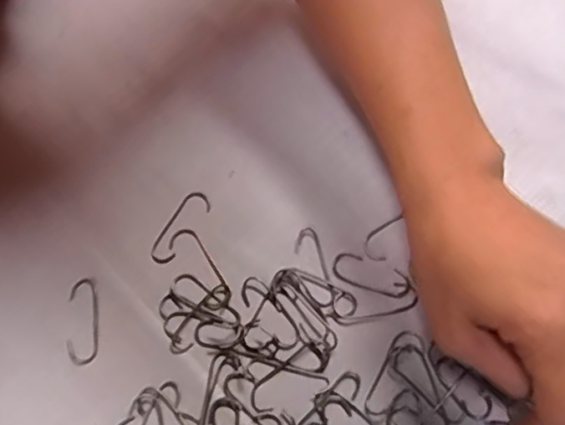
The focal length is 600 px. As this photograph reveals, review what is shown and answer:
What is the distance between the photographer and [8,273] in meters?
0.313

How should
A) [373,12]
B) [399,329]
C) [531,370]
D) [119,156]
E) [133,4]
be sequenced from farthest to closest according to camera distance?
[133,4] > [119,156] > [399,329] > [373,12] > [531,370]

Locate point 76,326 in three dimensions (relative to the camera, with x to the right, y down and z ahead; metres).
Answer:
(-0.104, 0.057, 0.302)

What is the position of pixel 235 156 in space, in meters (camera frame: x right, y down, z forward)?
(-0.026, -0.031, 0.331)

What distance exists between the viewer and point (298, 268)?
1.010 ft

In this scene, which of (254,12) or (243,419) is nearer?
(243,419)

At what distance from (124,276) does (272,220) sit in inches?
3.24

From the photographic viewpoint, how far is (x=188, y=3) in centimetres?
36.7

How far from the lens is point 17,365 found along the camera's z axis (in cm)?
29.6

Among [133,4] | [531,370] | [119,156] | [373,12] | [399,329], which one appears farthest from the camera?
[133,4]

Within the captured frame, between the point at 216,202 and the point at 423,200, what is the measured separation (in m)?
0.117

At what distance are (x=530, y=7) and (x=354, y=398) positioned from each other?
0.254 m

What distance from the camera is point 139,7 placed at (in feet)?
1.208

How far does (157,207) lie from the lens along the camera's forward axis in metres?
0.322

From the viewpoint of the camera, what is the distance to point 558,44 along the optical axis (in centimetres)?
35.2

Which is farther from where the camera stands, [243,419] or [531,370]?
[243,419]

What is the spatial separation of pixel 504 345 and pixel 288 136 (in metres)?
0.157

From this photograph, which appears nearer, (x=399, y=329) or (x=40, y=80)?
(x=399, y=329)

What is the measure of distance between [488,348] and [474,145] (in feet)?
0.286

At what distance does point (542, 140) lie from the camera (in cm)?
33.1

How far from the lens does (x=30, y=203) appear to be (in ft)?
1.071

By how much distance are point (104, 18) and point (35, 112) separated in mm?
71

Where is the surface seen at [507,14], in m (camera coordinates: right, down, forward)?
(0.135, -0.119, 0.361)
